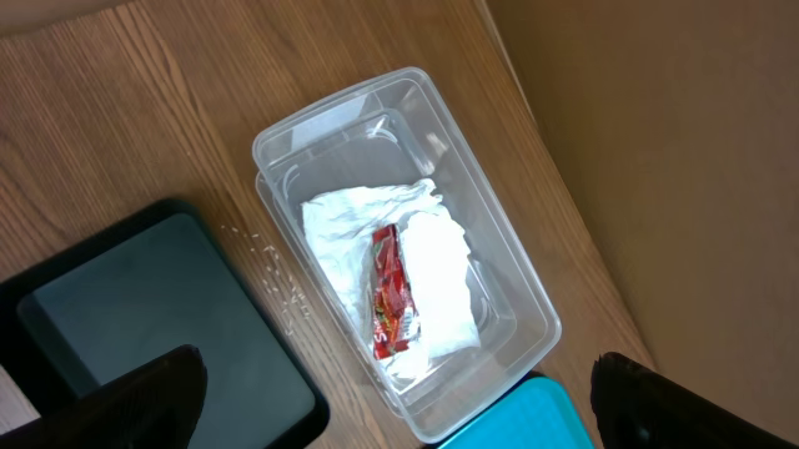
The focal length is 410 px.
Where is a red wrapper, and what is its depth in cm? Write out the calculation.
Position in the image: (395, 307)
Endpoints: (392, 225), (397, 352)
Size in the image = sqrt((397 - 392)**2 + (352 - 225)**2) = 127 px
True size ~ 13.1 cm
Depth = focal length * true size / size in the image = 410 * 13.1 / 127 = 42.3 cm
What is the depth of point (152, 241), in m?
0.391
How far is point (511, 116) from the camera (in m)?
0.547
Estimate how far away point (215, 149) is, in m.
0.421
